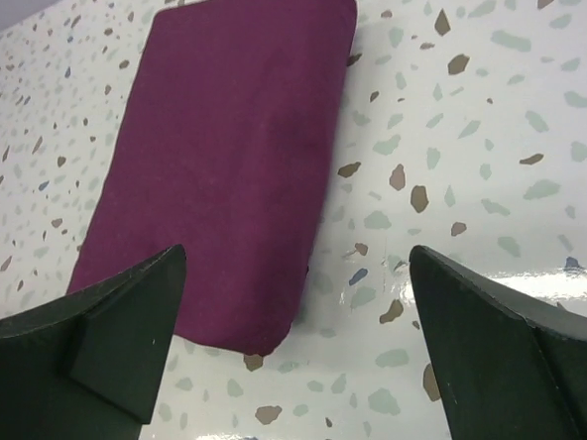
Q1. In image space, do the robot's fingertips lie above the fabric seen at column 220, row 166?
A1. No

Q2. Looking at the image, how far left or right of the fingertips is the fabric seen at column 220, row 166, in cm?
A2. Left: 5.6 centimetres

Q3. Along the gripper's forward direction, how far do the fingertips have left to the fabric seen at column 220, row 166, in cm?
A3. 12.0 centimetres

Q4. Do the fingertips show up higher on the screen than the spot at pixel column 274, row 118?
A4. No

